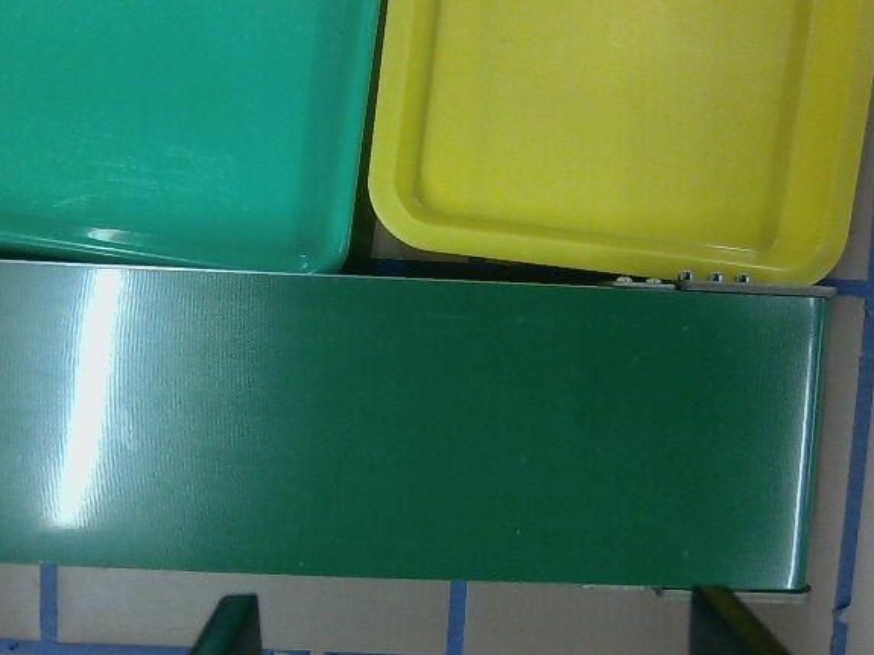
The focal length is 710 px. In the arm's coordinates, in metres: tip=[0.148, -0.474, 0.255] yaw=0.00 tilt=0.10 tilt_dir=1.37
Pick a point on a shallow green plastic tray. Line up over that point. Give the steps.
Shallow green plastic tray: at (146, 123)
Where the gripper would land: (436, 463)
Error right in the picture ~ -0.158 m
Error up in the picture ~ 0.187 m
Picture right, in the arm's axes = (cos(yaw), sin(yaw)) = (cos(0.00), sin(0.00)) = (1.000, 0.000)
Picture up, in the arm's axes = (-sin(yaw), cos(yaw)) = (0.000, 1.000)
Move = error right * picture right + error up * picture up = -0.158 * (1.000, 0.000) + 0.187 * (0.000, 1.000) = (-0.158, 0.187) m
Target = tip + move = (0.148, -0.474) + (-0.158, 0.187) = (-0.010, -0.287) m
Length of the move = sqrt((-0.158)**2 + 0.187**2) = 0.245 m
Lined up already (within 0.02 m)? 0.245 >= 0.02, so no
